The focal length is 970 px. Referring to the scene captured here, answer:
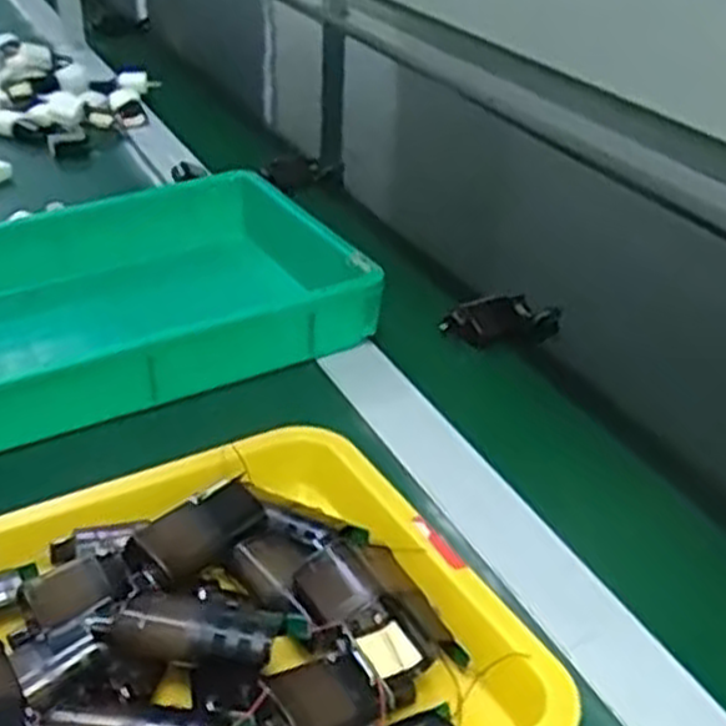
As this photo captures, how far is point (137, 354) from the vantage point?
642 millimetres

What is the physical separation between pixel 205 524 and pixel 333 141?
4.650 ft

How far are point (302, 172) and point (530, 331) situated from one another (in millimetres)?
392

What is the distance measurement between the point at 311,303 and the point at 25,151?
628mm

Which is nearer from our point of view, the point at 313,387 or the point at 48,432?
the point at 48,432

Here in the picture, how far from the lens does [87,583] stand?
49.5 cm

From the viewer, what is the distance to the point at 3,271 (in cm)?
81.6

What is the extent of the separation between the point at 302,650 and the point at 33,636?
0.135m

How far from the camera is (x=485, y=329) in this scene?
81.0 centimetres

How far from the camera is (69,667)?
44.9 centimetres

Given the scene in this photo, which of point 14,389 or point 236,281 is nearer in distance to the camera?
point 14,389

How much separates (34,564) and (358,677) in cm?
19.5

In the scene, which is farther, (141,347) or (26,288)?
(26,288)

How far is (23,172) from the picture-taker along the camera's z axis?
1.100 meters

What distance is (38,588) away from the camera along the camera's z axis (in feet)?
1.580

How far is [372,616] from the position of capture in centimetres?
46.9

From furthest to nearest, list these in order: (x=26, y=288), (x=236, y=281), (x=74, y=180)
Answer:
(x=74, y=180) > (x=26, y=288) > (x=236, y=281)

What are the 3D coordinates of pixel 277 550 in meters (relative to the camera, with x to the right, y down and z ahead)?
(-0.046, 0.102, 0.524)

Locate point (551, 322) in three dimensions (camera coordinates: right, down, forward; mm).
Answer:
(152, -32, 810)

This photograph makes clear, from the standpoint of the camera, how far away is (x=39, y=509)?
53.9cm

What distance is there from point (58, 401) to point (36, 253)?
0.237m

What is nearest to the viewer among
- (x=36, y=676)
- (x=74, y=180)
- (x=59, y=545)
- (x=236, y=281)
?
(x=36, y=676)

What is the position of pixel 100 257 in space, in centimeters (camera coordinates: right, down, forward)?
(-23.3, -9.4, 85.4)
